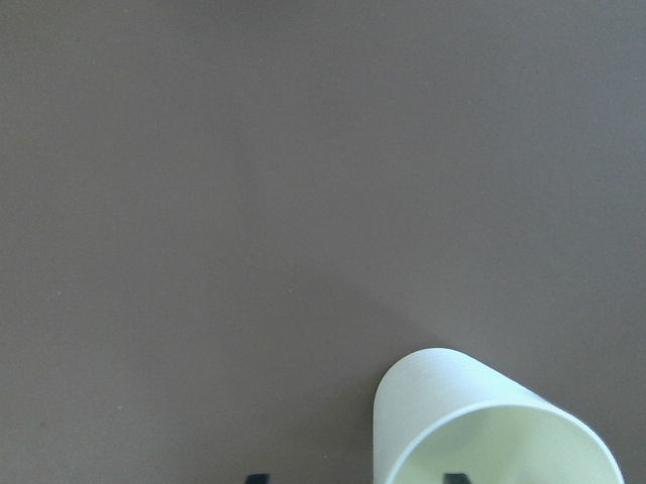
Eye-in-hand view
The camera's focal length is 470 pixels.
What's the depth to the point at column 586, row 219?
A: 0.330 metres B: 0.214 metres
B
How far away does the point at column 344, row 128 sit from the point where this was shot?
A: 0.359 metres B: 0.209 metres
B
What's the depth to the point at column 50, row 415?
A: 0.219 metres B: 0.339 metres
A
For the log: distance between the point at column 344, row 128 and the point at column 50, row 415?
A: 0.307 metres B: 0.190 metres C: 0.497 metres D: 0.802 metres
B
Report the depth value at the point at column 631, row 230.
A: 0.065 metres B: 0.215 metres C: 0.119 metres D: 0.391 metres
B
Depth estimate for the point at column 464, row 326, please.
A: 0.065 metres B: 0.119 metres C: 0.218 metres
C
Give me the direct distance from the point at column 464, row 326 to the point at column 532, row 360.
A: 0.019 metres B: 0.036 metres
B
